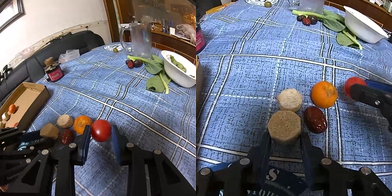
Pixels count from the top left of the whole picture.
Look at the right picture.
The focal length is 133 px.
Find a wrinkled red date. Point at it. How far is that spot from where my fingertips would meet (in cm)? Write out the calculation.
Where the fingertips would meet: at (285, 136), depth ≈ 13.1 cm
Wrinkled red date: at (315, 119), depth ≈ 13.5 cm
Ahead = object depth − fingertip depth = 13.5 − 13.1 = 0.4 cm
Right of the fingertips ≈ 3.2 cm
Down from the fingertips ≈ -1.6 cm
Distance = √(ahead² + right² + down²) = √(0.4² + 3.2² + (-1.6)²) = 3.6 cm
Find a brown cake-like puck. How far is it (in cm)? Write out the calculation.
Location: (284, 126)
Opposite edges: (267, 127), (301, 127)
Size in pixels = 301 − 267 = 34 px
True size ≈ 2.9 cm
Depth = focal length × true size ÷ size in pixels = 133 × 2.9 ÷ 34 = 11.3 cm
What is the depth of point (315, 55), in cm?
21.9
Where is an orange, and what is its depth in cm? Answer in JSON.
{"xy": [324, 94], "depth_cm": 14.6}
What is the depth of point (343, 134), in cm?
14.6
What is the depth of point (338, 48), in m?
0.228
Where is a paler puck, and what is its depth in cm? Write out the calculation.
Location: (289, 99)
Opposite edges: (277, 98), (302, 101)
Size in pixels = √((302 − 277)² + (101 − 98)²) = 25 px
True size ≈ 2.9 cm
Depth = focal length × true size ÷ size in pixels = 133 × 2.9 ÷ 25 = 15.4 cm
